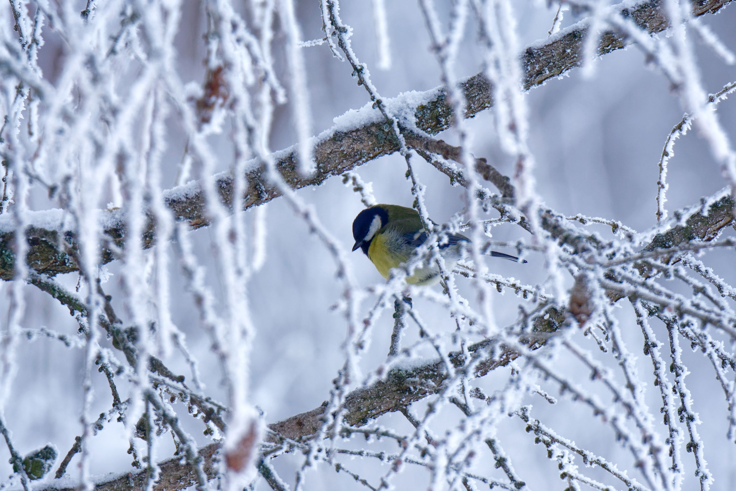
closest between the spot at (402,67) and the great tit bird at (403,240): great tit bird at (403,240)
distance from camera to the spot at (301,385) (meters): 0.67
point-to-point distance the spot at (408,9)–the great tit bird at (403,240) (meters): 0.31
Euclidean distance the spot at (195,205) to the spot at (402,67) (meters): 0.42
